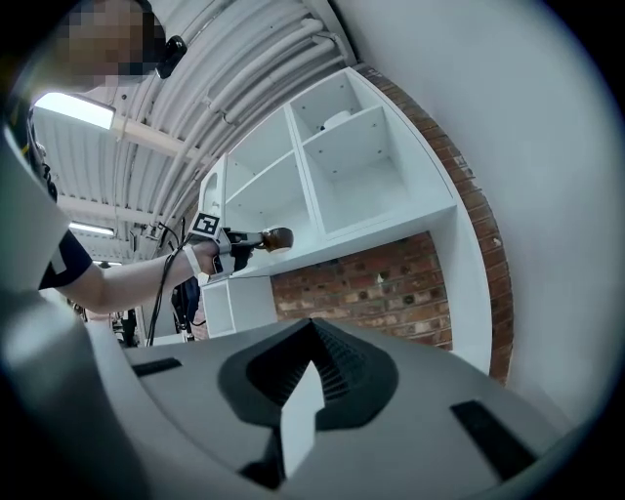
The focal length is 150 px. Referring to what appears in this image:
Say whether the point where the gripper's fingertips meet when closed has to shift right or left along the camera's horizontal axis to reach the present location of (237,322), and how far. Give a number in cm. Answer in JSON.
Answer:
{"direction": "left", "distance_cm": 27.4}

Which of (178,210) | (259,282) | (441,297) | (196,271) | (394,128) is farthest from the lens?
(178,210)

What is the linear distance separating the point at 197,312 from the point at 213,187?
1407 mm

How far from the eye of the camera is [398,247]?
531mm

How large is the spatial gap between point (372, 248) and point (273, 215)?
1.672ft

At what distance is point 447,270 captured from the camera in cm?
33.1

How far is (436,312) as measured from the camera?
1.433ft

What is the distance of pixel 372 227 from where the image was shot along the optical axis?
28.6cm

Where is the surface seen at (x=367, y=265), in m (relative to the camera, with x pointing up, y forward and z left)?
(-0.074, 0.582, -0.225)

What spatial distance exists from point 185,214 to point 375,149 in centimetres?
263.3

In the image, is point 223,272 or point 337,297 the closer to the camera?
point 223,272

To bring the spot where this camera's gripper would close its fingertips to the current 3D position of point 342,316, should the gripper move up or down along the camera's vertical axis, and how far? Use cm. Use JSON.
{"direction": "down", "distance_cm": 25.5}

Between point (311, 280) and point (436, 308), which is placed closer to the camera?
point (436, 308)

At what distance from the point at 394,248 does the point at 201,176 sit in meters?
1.992

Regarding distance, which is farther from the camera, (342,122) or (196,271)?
(342,122)

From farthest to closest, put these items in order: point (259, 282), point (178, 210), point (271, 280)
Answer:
1. point (178, 210)
2. point (271, 280)
3. point (259, 282)

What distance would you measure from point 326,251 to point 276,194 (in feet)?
1.275

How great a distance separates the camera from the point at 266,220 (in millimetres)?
774

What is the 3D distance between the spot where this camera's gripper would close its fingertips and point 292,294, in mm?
669

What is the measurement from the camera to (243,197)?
1.897ft

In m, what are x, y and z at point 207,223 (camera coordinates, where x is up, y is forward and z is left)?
(0.054, 0.291, 0.238)

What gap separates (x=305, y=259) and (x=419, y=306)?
0.471 m

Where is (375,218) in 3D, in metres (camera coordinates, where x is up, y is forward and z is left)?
(0.059, 0.284, -0.128)

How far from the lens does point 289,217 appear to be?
700 mm

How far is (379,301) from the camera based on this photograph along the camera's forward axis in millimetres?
545

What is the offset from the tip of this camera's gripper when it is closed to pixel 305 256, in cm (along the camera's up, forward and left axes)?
(2.9, 27.3, 1.3)

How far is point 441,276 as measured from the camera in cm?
44.3
